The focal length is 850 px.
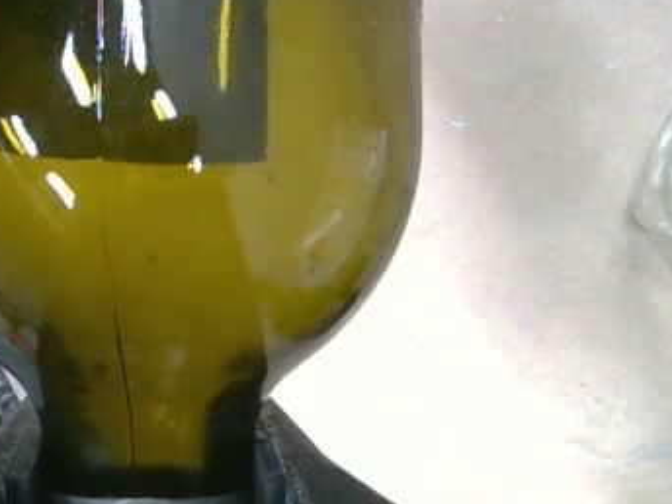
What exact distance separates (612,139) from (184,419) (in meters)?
0.287

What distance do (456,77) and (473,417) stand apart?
0.457 feet

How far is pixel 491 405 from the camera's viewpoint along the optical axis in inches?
14.39

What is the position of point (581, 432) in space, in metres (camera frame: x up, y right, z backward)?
(-0.073, 0.096, -0.361)

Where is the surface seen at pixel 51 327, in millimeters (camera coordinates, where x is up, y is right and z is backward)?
(-9, -35, -101)

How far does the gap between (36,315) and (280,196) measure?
34 millimetres

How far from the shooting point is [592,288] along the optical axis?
361 millimetres

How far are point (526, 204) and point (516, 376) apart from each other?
69 mm

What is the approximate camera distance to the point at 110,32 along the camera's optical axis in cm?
9.3

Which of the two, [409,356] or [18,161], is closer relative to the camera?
[18,161]

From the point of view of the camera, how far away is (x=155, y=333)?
10.2 centimetres

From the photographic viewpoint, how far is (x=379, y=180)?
0.113 metres

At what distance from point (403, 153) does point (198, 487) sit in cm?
5.2

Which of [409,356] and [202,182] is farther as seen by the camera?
[409,356]

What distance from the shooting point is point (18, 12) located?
9.4 cm

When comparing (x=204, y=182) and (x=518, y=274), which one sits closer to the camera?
(x=204, y=182)

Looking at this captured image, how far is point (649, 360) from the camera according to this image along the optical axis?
0.358 metres

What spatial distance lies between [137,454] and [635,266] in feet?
0.945

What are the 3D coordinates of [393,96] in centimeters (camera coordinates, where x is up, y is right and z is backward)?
(2.0, 0.7, -11.5)

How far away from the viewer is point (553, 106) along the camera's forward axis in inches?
14.25

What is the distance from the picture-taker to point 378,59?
111 mm
